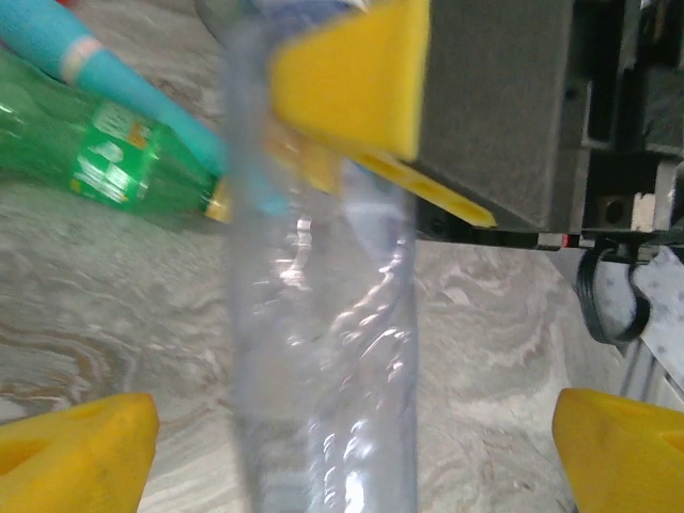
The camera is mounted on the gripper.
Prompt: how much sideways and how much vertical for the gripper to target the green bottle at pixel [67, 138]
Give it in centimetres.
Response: left: 15.2 centimeters; up: 3.4 centimeters

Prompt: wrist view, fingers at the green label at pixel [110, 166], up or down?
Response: up

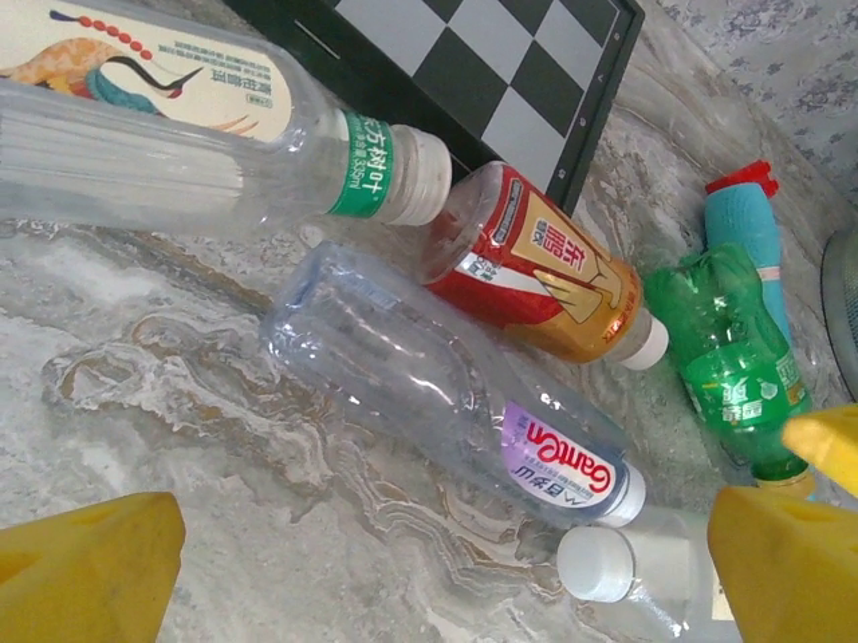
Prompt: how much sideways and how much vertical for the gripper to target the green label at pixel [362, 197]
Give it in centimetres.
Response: left: 3.1 centimeters; up: 2.8 centimeters

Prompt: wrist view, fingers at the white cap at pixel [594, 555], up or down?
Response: down

